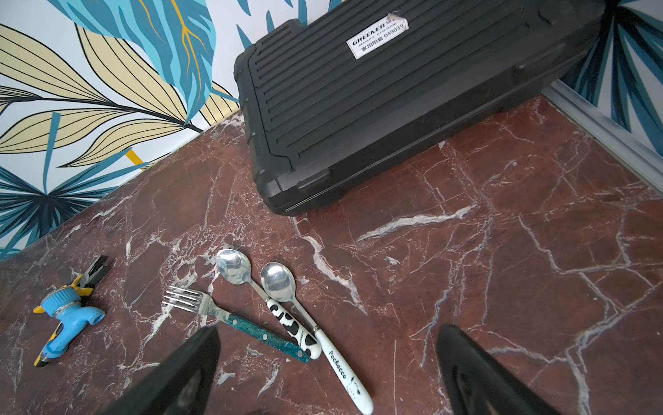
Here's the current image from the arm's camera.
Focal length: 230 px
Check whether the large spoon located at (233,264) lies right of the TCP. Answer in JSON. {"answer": false}
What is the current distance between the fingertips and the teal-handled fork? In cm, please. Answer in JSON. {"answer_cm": 31.0}
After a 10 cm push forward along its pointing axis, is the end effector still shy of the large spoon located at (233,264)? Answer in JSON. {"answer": true}
